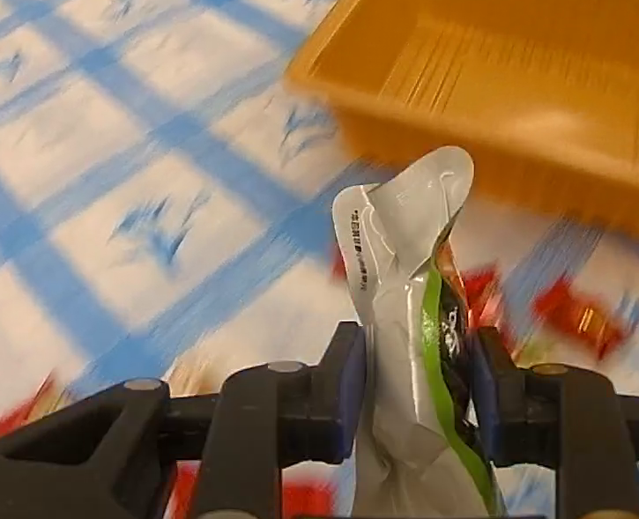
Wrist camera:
Length of the straight line joining the surface at 426,363 and the surface at 347,170?
Answer: That's roughly 10.1 inches.
What is the depth value of the surface at 89,220?
Answer: 13.8 inches or so.
Say which is nearer to the lens: the surface at 426,363 or the surface at 347,170.
Answer: The surface at 426,363, it seems.
Which object lies further away from the lens, the surface at 3,55 or the surface at 294,440?
Answer: the surface at 3,55
